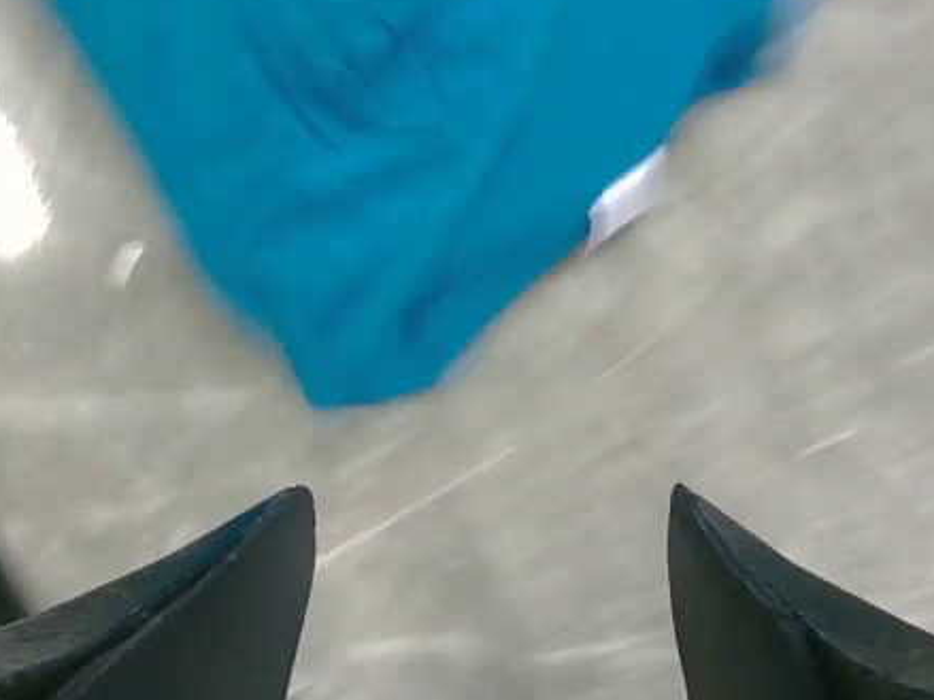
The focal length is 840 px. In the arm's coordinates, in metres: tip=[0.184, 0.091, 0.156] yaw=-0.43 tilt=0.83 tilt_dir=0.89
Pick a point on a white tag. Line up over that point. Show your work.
White tag: pixel (639, 188)
Spot straight below the gripper: (395, 430)
Offset right in the image ~ 0.086 m
Offset up in the image ~ 0.084 m
Image right, in the arm's axes = (cos(yaw), sin(yaw)) = (cos(-0.43), sin(-0.43)) = (0.909, -0.417)
Image up, in the arm's axes = (-sin(yaw), cos(yaw)) = (0.417, 0.909)
Move = offset right * image right + offset up * image up = 0.086 * (0.909, -0.417) + 0.084 * (0.417, 0.909) = (0.113, 0.040) m
Goal = tip + move = (0.184, 0.091) + (0.113, 0.040) = (0.297, 0.131) m
Length of the move = sqrt(0.113**2 + 0.040**2) = 0.120 m
Lined up already (within 0.02 m)? 0.120 >= 0.02, so no
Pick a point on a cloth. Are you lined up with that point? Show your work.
Cloth: pixel (384, 103)
Spot straight below the gripper: (395, 430)
Offset right in the image ~ -0.004 m
Offset up in the image ~ 0.106 m
Image right, in the arm's axes = (cos(yaw), sin(yaw)) = (cos(-0.43), sin(-0.43)) = (0.909, -0.417)
Image up, in the arm's axes = (-sin(yaw), cos(yaw)) = (0.417, 0.909)
Move = offset right * image right + offset up * image up = -0.004 * (0.909, -0.417) + 0.106 * (0.417, 0.909) = (0.041, 0.098) m
Goal = tip + move = (0.184, 0.091) + (0.041, 0.098) = (0.225, 0.189) m
Length of the move = sqrt(0.041**2 + 0.098**2) = 0.106 m
Lined up (within 0.02 m)? 0.106 >= 0.02, so no
